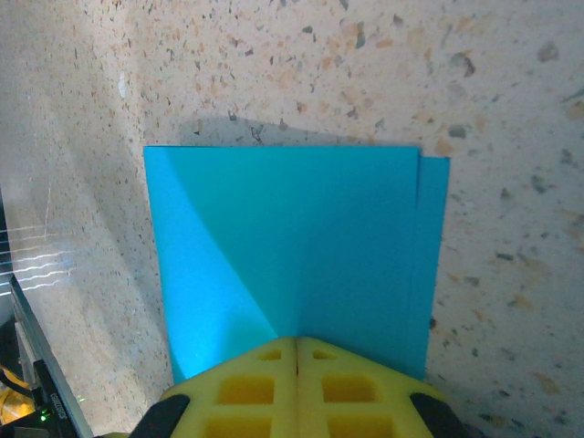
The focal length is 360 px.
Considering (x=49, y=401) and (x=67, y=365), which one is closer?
(x=67, y=365)

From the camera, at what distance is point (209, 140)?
0.369ft

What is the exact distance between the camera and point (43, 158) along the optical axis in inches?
11.11

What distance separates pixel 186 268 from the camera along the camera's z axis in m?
0.127

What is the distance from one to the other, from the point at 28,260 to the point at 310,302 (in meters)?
0.453

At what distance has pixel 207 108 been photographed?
111mm

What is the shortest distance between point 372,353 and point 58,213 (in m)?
0.279

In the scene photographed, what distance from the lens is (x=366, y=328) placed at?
79mm

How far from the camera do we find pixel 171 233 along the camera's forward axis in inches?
5.13

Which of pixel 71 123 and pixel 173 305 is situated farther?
pixel 71 123

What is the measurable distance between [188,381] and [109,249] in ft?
0.504

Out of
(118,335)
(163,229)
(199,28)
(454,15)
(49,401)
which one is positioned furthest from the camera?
(49,401)

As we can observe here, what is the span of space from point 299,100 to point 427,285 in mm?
50

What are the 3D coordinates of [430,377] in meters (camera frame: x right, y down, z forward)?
(0.027, 0.031, 0.070)

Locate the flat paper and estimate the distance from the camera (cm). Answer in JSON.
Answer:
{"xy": [301, 237], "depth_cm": 8.7}

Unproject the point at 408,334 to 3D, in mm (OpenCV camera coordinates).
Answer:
(23, 23, 72)

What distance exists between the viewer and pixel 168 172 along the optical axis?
12.3 cm

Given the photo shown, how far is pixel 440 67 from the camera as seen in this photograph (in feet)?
0.198
